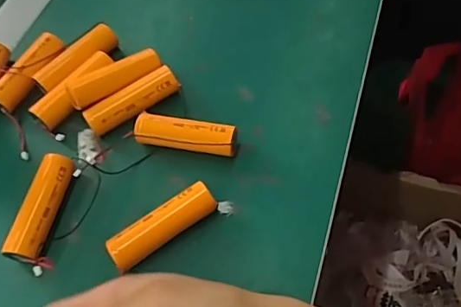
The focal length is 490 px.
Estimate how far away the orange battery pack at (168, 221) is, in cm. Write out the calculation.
Edges: (111, 259), (211, 193)
Real span ≈ 7.8 cm
Span in the image = √((211 − 111)² + (259 − 193)²) = 120 px
Depth = focal length × real span ÷ span in the image = 490 × 7.8 ÷ 120 = 31.9 cm
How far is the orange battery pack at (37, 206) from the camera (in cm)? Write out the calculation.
Edges: (60, 154), (18, 256)
Real span ≈ 7.5 cm
Span in the image = √((60 − 18)² + (256 − 154)²) = 110 px
Depth = focal length × real span ÷ span in the image = 490 × 7.5 ÷ 110 = 33.4 cm
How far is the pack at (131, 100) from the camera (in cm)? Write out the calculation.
Edges: (88, 126), (174, 75)
Real span ≈ 7.6 cm
Span in the image = √((174 − 88)² + (126 − 75)²) = 100 px
Depth = focal length × real span ÷ span in the image = 490 × 7.6 ÷ 100 = 37.2 cm
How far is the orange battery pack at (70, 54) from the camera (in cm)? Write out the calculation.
Edges: (40, 86), (113, 31)
Real span ≈ 7.3 cm
Span in the image = √((113 − 40)² + (86 − 31)²) = 91 px
Depth = focal length × real span ÷ span in the image = 490 × 7.3 ÷ 91 = 39.3 cm
